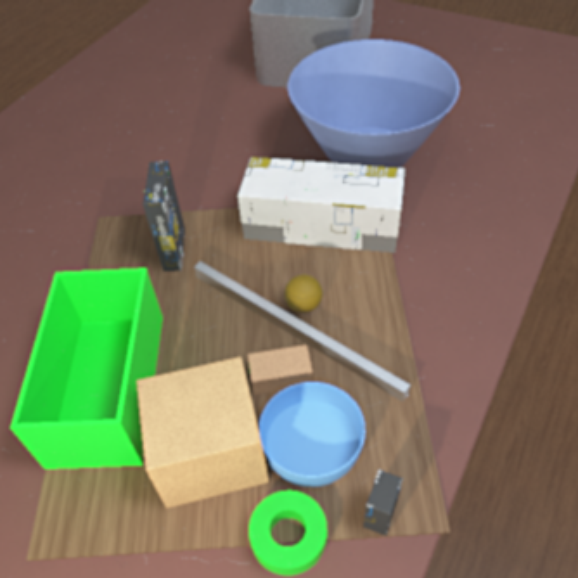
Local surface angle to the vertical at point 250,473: 0 deg
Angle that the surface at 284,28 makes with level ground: 90 deg
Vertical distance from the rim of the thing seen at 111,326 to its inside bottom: 79 millimetres
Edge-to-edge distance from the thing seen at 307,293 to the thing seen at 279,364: 52 millimetres
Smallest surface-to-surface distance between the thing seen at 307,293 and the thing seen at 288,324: 9 millimetres
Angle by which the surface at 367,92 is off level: 63 deg
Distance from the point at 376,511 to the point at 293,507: 77 millimetres
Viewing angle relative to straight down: 41 deg
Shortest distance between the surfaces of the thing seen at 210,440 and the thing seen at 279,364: 9 millimetres
